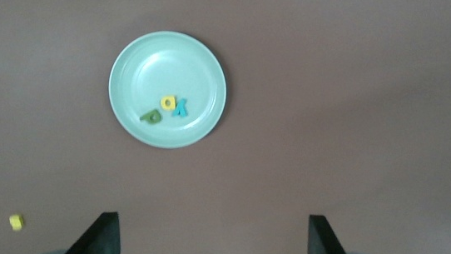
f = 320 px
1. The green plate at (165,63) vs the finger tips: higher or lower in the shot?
Higher.
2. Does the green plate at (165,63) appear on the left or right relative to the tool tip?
Left.
